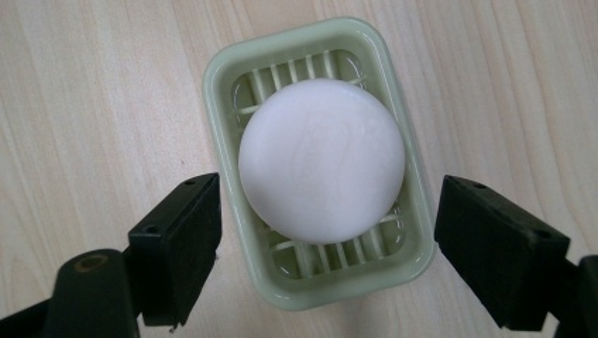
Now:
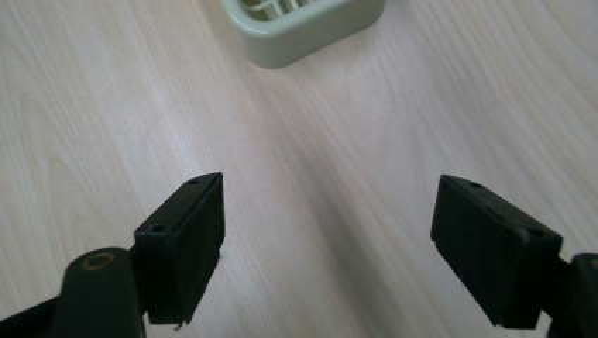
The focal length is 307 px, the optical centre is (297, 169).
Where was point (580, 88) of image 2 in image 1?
out of view
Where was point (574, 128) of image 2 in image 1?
out of view
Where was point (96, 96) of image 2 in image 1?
hidden
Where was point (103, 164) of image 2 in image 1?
out of view
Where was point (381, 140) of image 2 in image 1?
out of view
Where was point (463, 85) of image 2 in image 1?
out of view
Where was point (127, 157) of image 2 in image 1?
out of view
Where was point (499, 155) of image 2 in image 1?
out of view
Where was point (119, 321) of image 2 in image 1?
on the gripper
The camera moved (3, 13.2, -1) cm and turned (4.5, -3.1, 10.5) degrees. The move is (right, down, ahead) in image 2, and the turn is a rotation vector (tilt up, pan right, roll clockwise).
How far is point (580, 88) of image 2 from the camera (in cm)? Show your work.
In image 1: out of view, so can't triangulate
Depth by eye ≈ 15.9 cm
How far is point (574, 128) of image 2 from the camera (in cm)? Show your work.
In image 1: out of view, so can't triangulate
Depth by eye ≈ 15.8 cm
